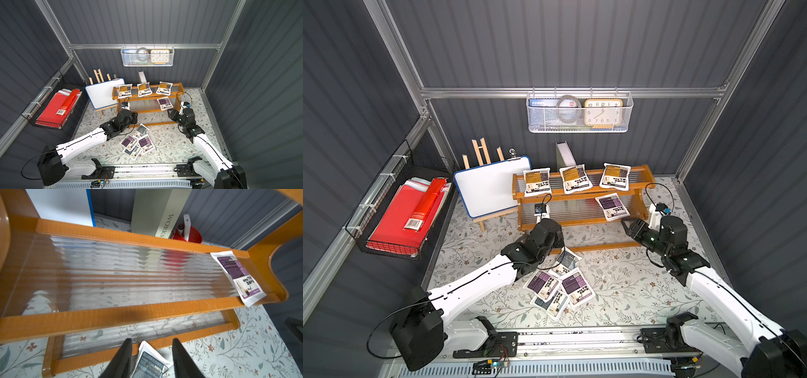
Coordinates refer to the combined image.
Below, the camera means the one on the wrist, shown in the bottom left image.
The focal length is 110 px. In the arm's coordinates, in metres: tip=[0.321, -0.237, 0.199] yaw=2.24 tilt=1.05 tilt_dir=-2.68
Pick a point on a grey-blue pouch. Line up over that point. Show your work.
Grey-blue pouch: pixel (149, 367)
Going straight down, the gripper lands at: (142, 344)
Error right in the image ~ 0.051 m
Error up in the image ~ -0.031 m
Image right, in the arm's axes = (cos(yaw), sin(yaw)) = (cos(2.24), sin(2.24)) = (-0.620, 0.784)
Image up, in the arm's axes = (-sin(yaw), cos(yaw)) = (-0.784, -0.620)
Move = error right * image right + error up * image up = 0.051 * (-0.620, 0.784) + (-0.031) * (-0.784, -0.620) = (-0.007, 0.059) m
New position = tip + move = (0.321, -0.237) + (-0.007, 0.059) = (0.314, -0.178) m
Distance to move = sqrt((-0.007)**2 + 0.059**2) = 0.059 m
Lined up to begin with (within 0.02 m)? 0.059 >= 0.02, so no
